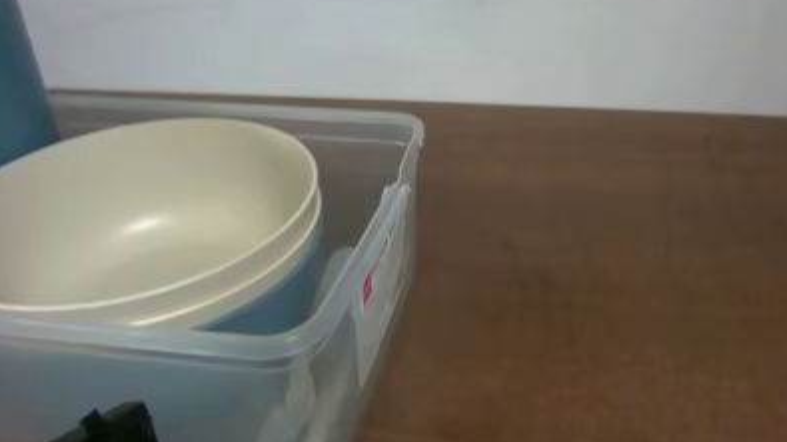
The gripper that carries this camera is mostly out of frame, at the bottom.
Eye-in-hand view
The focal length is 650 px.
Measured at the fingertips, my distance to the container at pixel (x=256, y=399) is 16.4 centimetres.
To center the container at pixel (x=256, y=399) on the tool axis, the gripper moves 7.8 centimetres left and 9.2 centimetres down.
